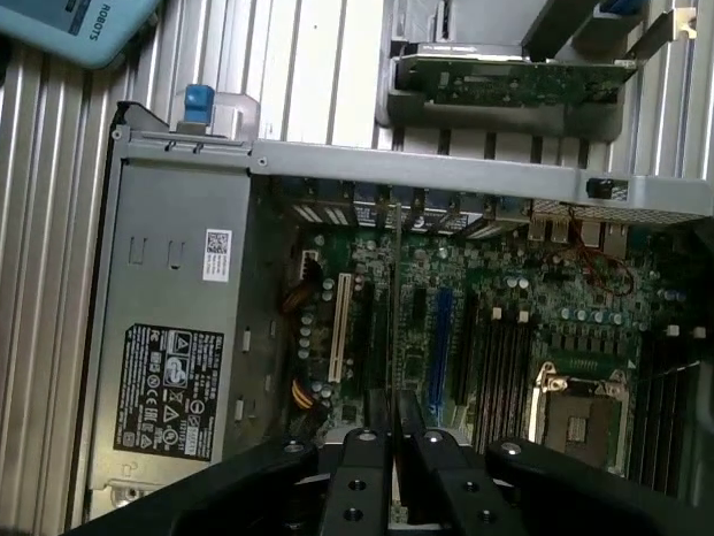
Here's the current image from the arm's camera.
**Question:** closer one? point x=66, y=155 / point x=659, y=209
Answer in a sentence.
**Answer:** Point x=659, y=209 is the nearer one.

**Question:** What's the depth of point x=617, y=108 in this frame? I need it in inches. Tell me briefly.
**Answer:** Maybe 15.0 in.

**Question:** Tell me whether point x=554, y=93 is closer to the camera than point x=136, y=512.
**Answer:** nope

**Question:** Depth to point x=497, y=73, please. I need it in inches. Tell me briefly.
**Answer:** About 12.6 in.

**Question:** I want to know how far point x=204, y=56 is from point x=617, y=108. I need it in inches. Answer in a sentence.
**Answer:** I'd say 14.2 in.

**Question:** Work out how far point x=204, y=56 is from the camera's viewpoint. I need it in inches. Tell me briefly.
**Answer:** Approximately 15.7 in.

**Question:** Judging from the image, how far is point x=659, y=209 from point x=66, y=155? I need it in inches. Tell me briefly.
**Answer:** About 17.8 in.

